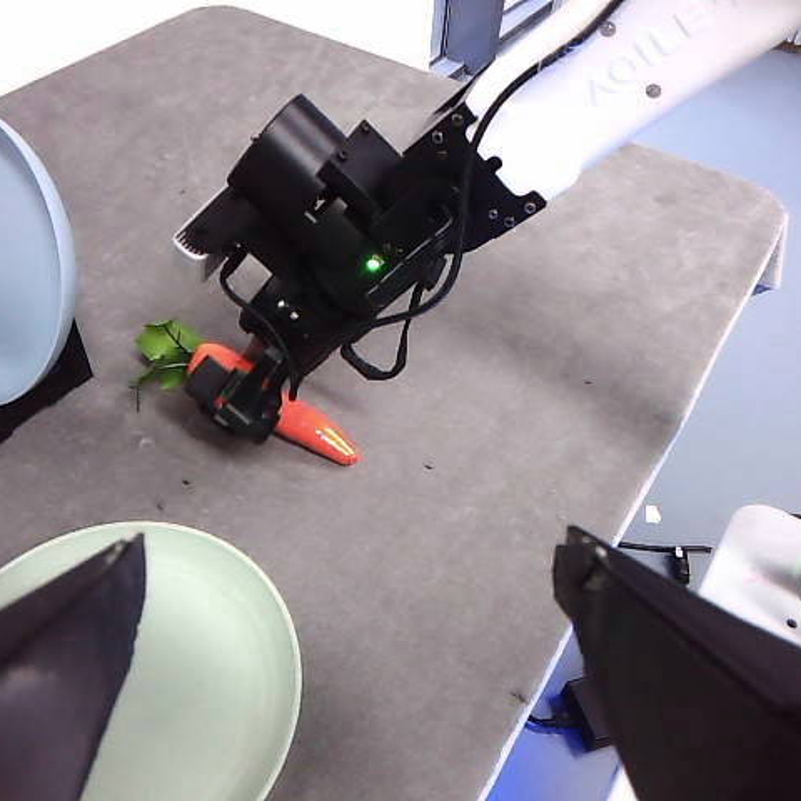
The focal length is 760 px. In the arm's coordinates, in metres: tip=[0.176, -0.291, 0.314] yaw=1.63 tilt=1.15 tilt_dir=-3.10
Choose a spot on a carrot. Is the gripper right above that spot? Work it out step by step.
Carrot: pixel (306, 431)
Going straight down, the gripper lands: below the image
Offset right in the image ≈ -0.025 m
Offset up in the image ≈ 0.277 m
Image right, in the arm's axes = (cos(yaw), sin(yaw)) = (cos(1.63), sin(1.63)) = (-0.059, 0.998)
Image up, in the arm's axes = (-sin(yaw), cos(yaw)) = (-0.998, -0.059)
Move = offset right × image right + offset up × image up = -0.025 × (-0.059, 0.998) + 0.277 × (-0.998, -0.059) = (-0.275, -0.041) m
Goal = tip + move = (0.176, -0.291) + (-0.275, -0.041) = (-0.099, -0.332) m
Distance to move = √((-0.275)² + (-0.041)²) = 0.278 m
Lined up (within 0.02 m)? 0.278 ≥ 0.02, so no
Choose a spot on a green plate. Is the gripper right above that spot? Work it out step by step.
Green plate: pixel (144, 670)
Going straight down, the gripper lands: below the image
Offset right in the image ≈ -0.107 m
Offset up in the image ≈ 0.118 m
Image right, in the arm's axes = (cos(yaw), sin(yaw)) = (cos(1.63), sin(1.63)) = (-0.059, 0.998)
Image up, in the arm's axes = (-sin(yaw), cos(yaw)) = (-0.998, -0.059)
Move = offset right × image right + offset up × image up = -0.107 × (-0.059, 0.998) + 0.118 × (-0.998, -0.059) = (-0.111, -0.114) m
Goal = tip + move = (0.176, -0.291) + (-0.111, -0.114) = (0.065, -0.405) m
Distance to move = √((-0.111)² + (-0.114)²) = 0.159 m
Lined up (within 0.02 m)? 0.159 ≥ 0.02, so no
